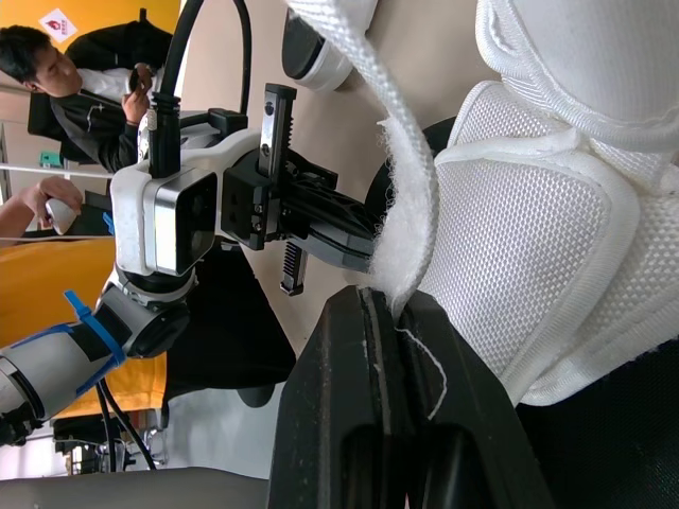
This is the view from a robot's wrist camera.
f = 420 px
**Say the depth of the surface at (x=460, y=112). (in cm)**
15.9

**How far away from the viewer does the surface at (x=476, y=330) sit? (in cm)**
12.7

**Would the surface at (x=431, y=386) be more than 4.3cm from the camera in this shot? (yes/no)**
Yes

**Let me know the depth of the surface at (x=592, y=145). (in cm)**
11.1

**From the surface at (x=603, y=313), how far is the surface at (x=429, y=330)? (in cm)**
7.2

